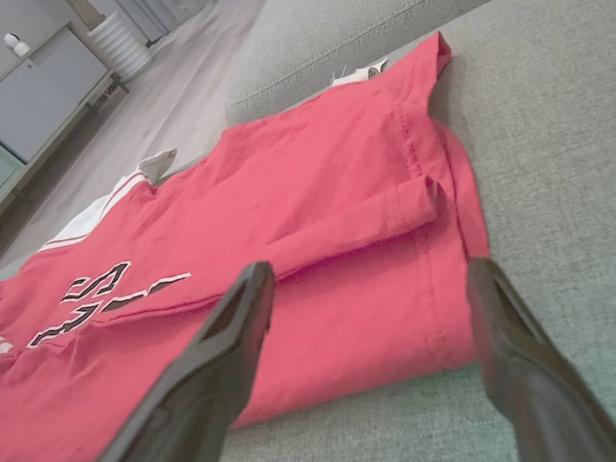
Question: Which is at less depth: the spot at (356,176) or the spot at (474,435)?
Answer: the spot at (474,435)

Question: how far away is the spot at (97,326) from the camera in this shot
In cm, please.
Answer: roughly 25.6 centimetres

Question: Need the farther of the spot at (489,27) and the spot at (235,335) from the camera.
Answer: the spot at (489,27)

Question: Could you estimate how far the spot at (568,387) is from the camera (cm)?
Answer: roughly 6.5 centimetres

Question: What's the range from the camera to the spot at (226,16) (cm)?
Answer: roughly 300.7 centimetres

